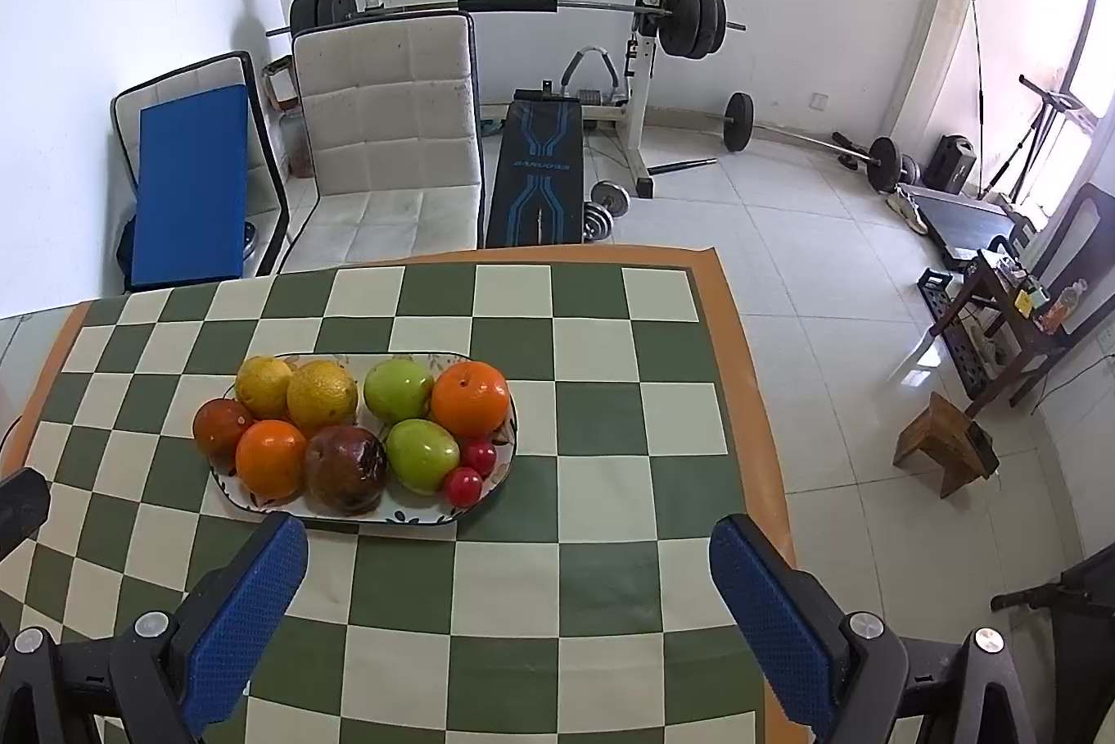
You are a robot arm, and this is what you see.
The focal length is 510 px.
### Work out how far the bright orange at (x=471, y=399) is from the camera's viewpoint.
around 37.8 centimetres

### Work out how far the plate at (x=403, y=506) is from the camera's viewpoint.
around 37.8 centimetres

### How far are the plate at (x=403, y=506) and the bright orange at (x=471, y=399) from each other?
around 10.0 centimetres

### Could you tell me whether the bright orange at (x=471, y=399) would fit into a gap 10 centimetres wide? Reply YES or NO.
YES

